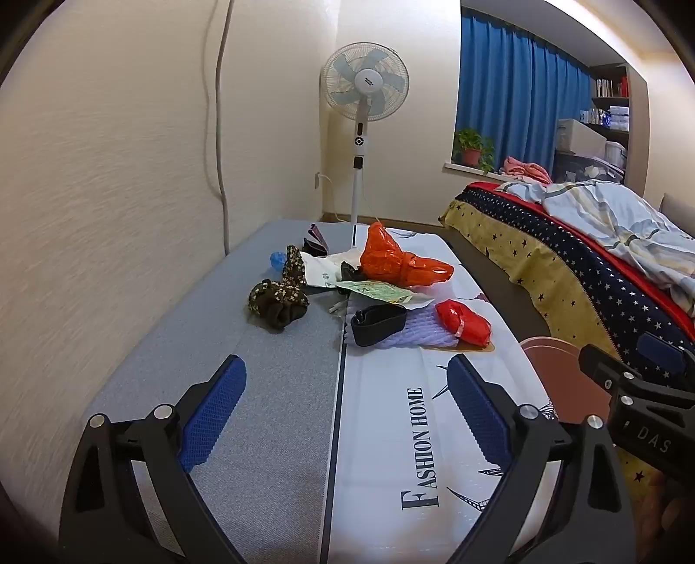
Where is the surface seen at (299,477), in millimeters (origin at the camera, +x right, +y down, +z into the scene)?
(-36, 146, 160)

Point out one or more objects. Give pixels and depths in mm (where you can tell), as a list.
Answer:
- green printed packet (378,295): 335 mm
- grey mat (279,405): 220 mm
- orange plastic bag (395,260): 390 mm
- pale foam net (417,334)
- white printed cloth (391,434): 202 mm
- black band (376,323)

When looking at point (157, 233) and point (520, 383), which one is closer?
point (520, 383)

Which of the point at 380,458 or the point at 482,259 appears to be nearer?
the point at 380,458

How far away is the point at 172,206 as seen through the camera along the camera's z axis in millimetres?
292

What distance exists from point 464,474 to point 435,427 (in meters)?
0.055

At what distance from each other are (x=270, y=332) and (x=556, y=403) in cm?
53.6

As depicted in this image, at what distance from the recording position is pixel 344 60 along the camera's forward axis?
942 millimetres

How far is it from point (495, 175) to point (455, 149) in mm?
373

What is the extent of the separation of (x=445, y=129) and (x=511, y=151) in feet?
3.307

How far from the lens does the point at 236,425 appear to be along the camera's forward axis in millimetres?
193

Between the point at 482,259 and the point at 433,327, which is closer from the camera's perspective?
the point at 433,327

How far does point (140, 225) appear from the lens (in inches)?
9.39

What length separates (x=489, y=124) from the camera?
5.937 ft

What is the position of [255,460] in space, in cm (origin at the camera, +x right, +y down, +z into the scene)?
(-7.3, 13.9, 16.8)

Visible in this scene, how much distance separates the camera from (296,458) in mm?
175

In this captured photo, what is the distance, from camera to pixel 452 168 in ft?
4.920

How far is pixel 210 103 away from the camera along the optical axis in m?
0.309
